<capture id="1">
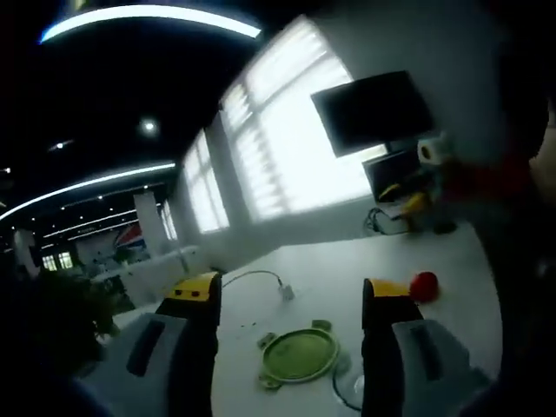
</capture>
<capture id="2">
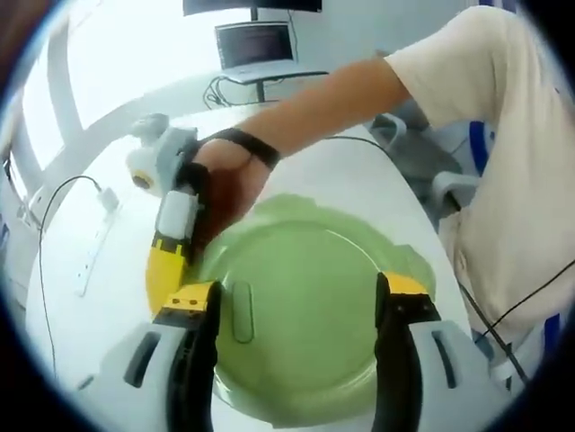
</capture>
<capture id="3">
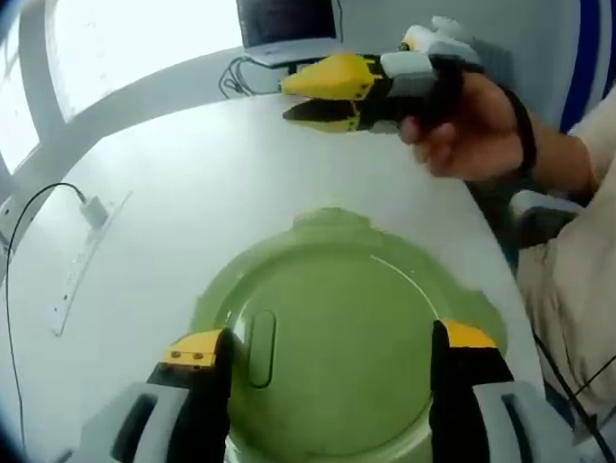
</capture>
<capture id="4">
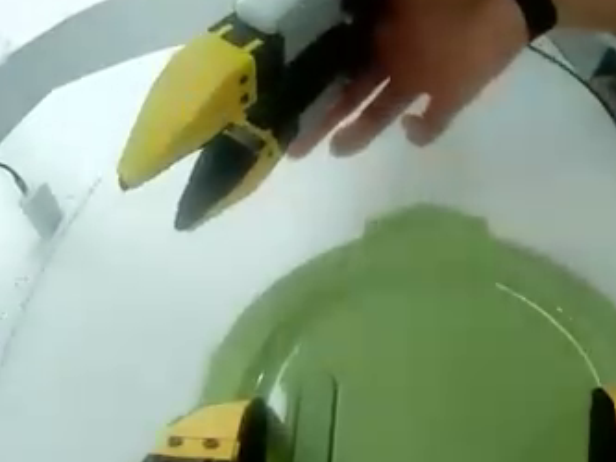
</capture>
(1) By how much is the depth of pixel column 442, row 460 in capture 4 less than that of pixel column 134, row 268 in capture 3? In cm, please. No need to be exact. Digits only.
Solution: 13
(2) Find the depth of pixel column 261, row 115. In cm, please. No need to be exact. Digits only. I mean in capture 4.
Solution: 16
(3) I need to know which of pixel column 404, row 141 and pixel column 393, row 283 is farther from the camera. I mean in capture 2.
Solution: pixel column 404, row 141
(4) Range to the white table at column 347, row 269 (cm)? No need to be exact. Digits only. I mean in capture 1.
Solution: 62
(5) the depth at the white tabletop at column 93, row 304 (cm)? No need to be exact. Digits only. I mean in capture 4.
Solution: 29
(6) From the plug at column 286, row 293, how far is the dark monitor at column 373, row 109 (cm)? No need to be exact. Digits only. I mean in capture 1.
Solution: 94
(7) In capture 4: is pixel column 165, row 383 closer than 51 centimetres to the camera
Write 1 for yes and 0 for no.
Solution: 1
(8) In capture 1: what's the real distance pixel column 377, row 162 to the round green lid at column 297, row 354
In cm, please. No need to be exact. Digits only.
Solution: 91
